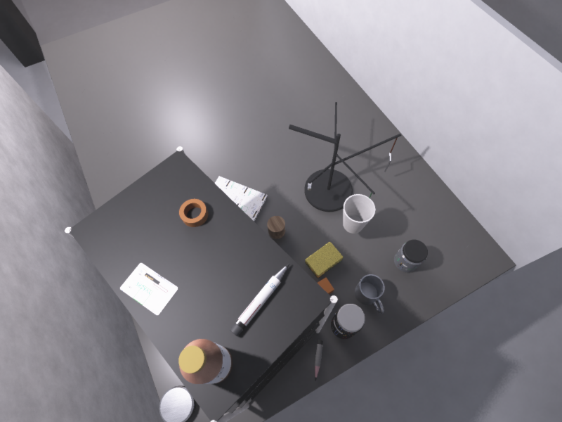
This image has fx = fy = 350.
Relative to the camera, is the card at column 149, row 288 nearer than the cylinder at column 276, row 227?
Yep
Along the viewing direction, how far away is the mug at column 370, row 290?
Roughly 0.990 m from the viewpoint.
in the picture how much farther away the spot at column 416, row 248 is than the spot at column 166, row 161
I'd say 0.234 m.
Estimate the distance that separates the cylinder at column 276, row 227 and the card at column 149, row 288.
That's roughly 0.491 m.
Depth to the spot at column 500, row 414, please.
Roughly 1.508 m.
